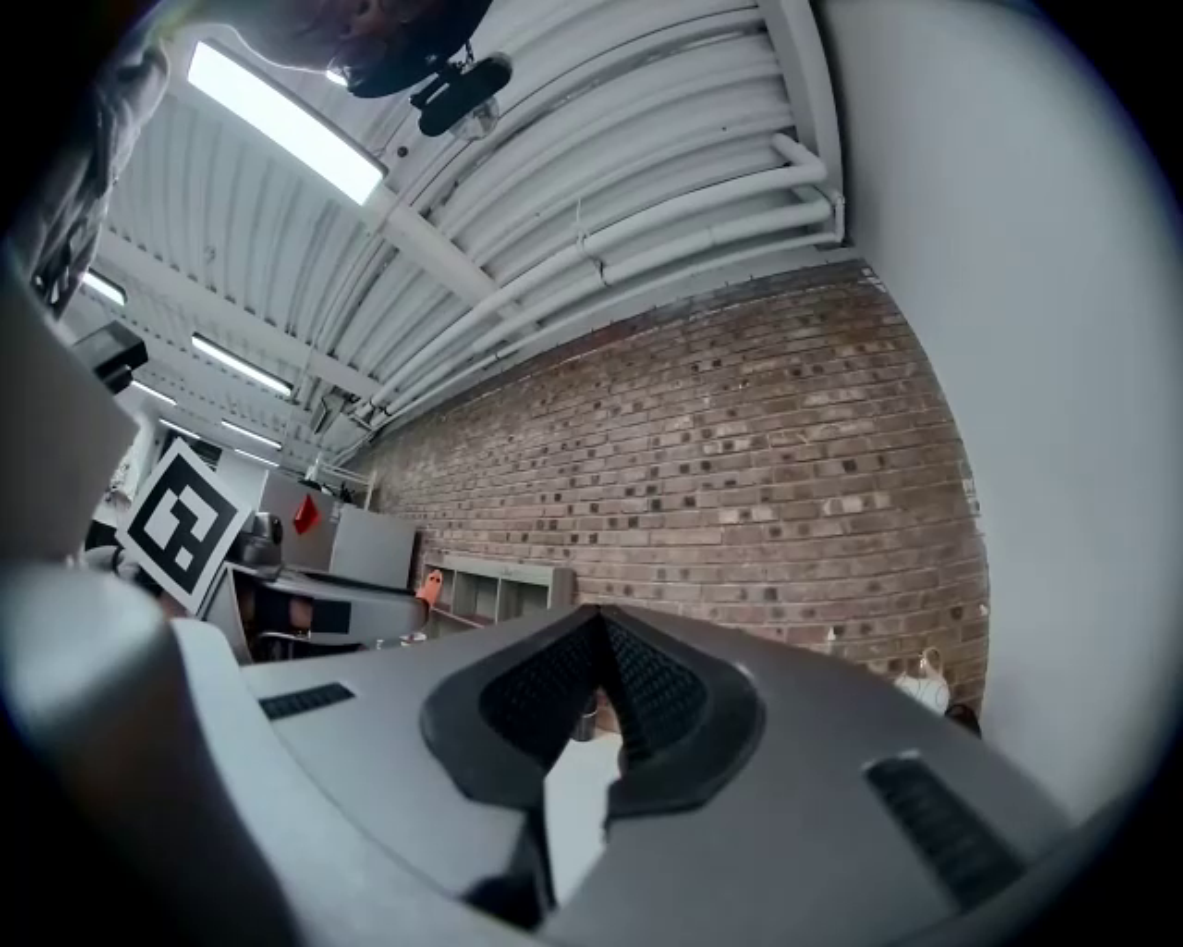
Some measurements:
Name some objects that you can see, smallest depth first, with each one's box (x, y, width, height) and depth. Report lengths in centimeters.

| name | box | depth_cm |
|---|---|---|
| grey desk | [200, 564, 229, 102] | 12.8 |
| orange object | [416, 570, 28, 39] | 17.2 |
| grey cubby shelf | [425, 555, 150, 79] | 119.6 |
| grey partition panel | [329, 505, 87, 83] | 134.2 |

